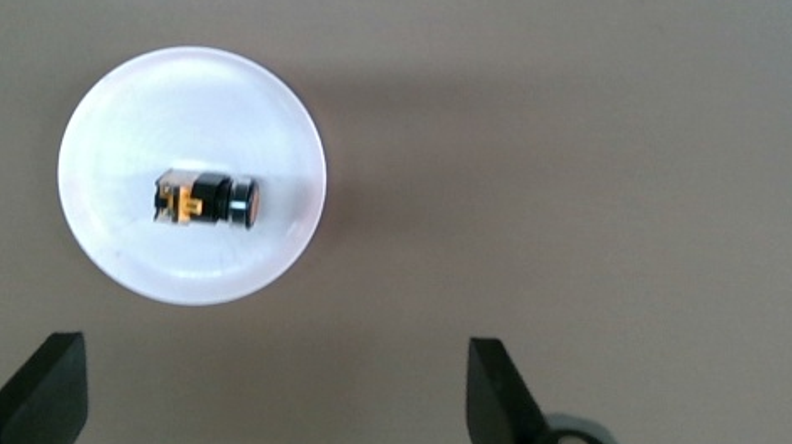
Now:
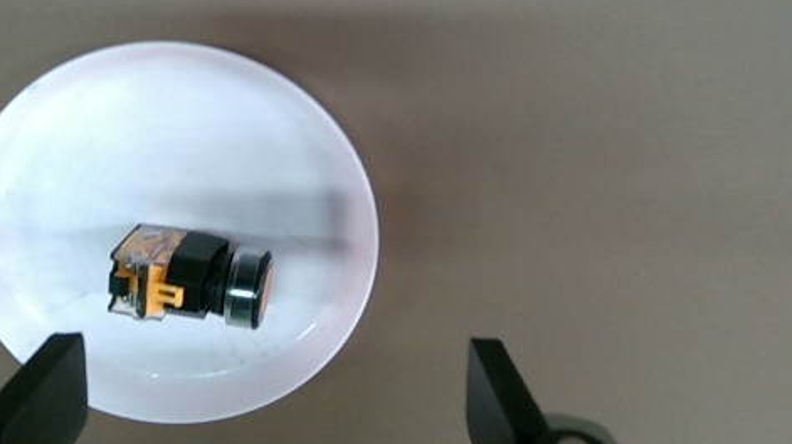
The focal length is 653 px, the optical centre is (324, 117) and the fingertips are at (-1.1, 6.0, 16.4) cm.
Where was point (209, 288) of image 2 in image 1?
[217, 202]
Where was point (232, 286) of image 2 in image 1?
[233, 200]
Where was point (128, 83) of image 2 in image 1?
[163, 75]
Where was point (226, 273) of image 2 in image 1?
[228, 193]
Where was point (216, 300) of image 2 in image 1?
[222, 210]
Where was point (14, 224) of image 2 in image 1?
[89, 172]
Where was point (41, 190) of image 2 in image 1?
[107, 149]
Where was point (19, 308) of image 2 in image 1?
[94, 229]
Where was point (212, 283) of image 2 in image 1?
[220, 199]
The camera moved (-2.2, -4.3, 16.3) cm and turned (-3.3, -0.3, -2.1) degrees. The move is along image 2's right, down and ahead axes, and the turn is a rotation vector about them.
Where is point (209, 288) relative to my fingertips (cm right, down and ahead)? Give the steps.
In image 1: (217, 202)
Lens distortion: small
With the camera's turn undone = (217, 202) rotated by (3.3, 0.3, 2.1) degrees = (219, 160)
Parallax in y = 160 - 288 = -128 px
Pixels from centre = 160 - 117 = 43 px
Depth = (focal length * move down - pixels from centre * move ahead) / parallax = (653 * (-4.3) - 43 * 16.3) / (-128) = (-2807.9 - 700.9) / (-128) = -3508.8 / (-128) = 27.4 cm
Right of the camera = (x - centre x) * depth / focal length = (209 - 324) * 27.4 / 653 = -4.8 cm
Down from the camera = (y - centre y) * depth / focal length = (288 - 117) * 27.4 / 653 = 7.2 cm
Offset = (right, down, depth) - fingertips = (-4.8, 7.2, 27.4) - (-1.1, 6.0, 16.4) = (-3.7, 1.2, 11.0) cm
Would the fingertips close on that exact spot? no
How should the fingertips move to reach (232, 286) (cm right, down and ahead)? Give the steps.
In image 1: (233, 200)
Lens distortion: small
With the camera's turn undone = (233, 200) rotated by (3.3, 0.3, 2.1) degrees = (235, 159)
Parallax in y = 159 - 286 = -127 px
Pixels from centre = 159 - 117 = 42 px
Depth = (focal length * move down - pixels from centre * move ahead) / parallax = (653 * (-4.3) - 42 * 16.3) / (-127) = (-2807.9 - 684.6) / (-127) = -3492.5 / (-127) = 27.5 cm
Right of the camera = (x - centre x) * depth / focal length = (232 - 324) * 27.5 / 653 = -3.9 cm
Down from the camera = (y - centre y) * depth / focal length = (286 - 117) * 27.5 / 653 = 7.1 cm
Offset = (right, down, depth) - fingertips = (-3.9, 7.1, 27.5) - (-1.1, 6.0, 16.4) = (-2.8, 1.1, 11.1) cm
Would the fingertips close on that exact spot? no
